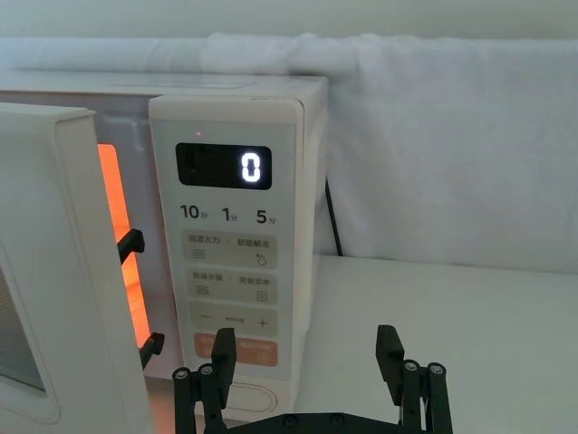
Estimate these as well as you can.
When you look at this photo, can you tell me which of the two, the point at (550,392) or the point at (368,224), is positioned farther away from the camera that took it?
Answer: The farther one is the point at (368,224).
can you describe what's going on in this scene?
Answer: a white microwave sits on a plain white surface with its door open and an orange glow coming from inside. its control panel faces the camera, and there's a pale cloth hanging behind it. the black fingers of a gripper reach in from the bottom of the view.
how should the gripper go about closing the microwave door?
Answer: push gently on the outside of the door, keeping the fingers clear of the gap, until it latches shut.
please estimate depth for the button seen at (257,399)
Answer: The button seen at (257,399) sits about 25.8 cm away.
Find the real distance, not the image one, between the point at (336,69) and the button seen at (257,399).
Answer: Straight line: 35.6 cm.
